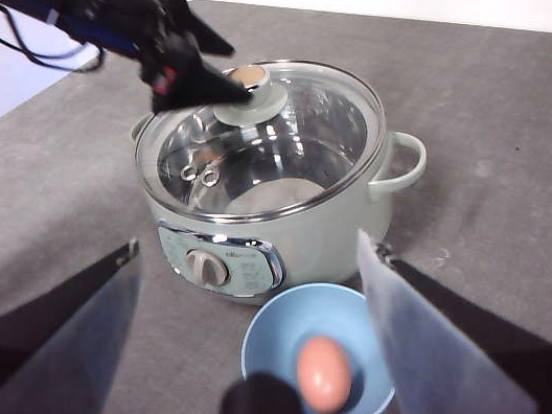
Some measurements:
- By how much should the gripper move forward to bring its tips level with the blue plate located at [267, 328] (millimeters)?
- 201 mm.
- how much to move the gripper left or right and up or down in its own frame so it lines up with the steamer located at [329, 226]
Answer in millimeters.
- Right 62 mm; down 116 mm.
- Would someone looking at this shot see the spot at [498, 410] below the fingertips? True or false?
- True.
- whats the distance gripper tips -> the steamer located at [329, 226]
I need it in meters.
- 0.259 m.
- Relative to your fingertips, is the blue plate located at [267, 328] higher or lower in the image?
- Lower.
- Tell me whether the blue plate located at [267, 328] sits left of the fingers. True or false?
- False.
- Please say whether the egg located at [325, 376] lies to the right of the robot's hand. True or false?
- True.
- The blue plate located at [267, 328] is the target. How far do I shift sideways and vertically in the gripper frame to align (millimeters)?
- Right 11 mm; down 200 mm.
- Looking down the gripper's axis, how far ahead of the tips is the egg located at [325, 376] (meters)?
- 0.161 m.
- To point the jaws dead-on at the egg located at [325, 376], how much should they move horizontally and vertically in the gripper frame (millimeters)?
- Right 55 mm; down 210 mm.
